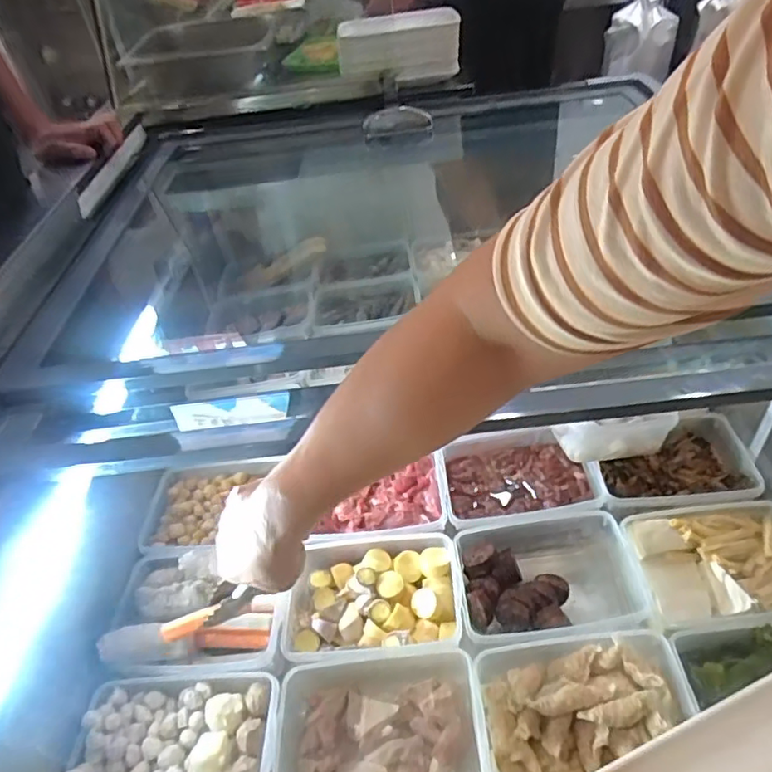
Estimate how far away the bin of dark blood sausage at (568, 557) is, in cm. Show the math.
Opposite edges: (465, 628), (646, 603)
Actual size ~ 19.1 cm
Apparent size = sqrt((646 - 465)**2 + (628 - 603)**2) = 183 px
Focal length ~ 580 px
Depth = focal length * actual size / apparent size = 580 * 19.1 / 183 = 60.5 cm
